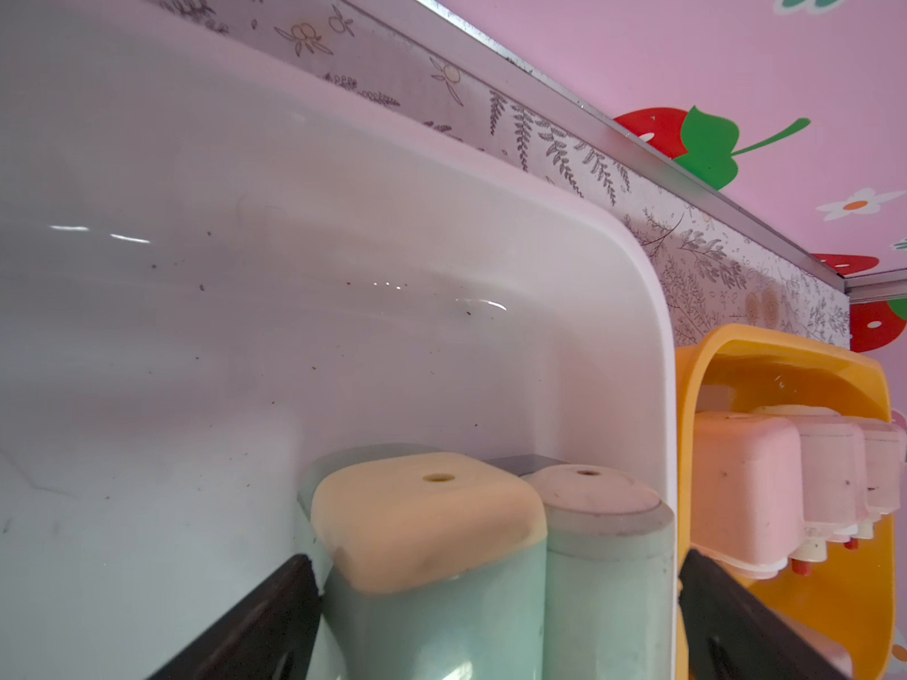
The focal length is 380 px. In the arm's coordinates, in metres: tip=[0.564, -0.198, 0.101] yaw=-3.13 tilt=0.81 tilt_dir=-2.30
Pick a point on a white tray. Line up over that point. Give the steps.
White tray: pixel (346, 287)
Where the gripper would land: (505, 567)
Error right in the picture ≈ -0.024 m
Error up in the picture ≈ 0.079 m
Picture right, in the arm's axes = (cos(yaw), sin(yaw)) = (cos(-3.13), sin(-3.13)) = (-1.000, -0.012)
Picture up, in the arm's axes = (-sin(yaw), cos(yaw)) = (0.012, -1.000)
Move = error right × picture right + error up × picture up = -0.024 × (-1.000, -0.012) + 0.079 × (0.012, -1.000) = (0.025, -0.079) m
Goal = tip + move = (0.564, -0.198) + (0.025, -0.079) = (0.589, -0.277) m
Distance to move = √(0.025² + (-0.079)²) = 0.083 m
Lined up before moving (within 0.02 m)? 0.083 ≥ 0.02, so no
